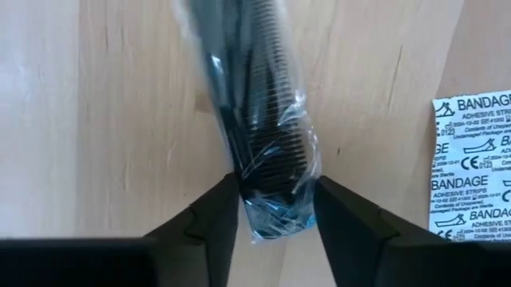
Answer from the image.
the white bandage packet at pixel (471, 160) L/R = right
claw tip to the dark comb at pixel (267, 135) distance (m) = 0.025
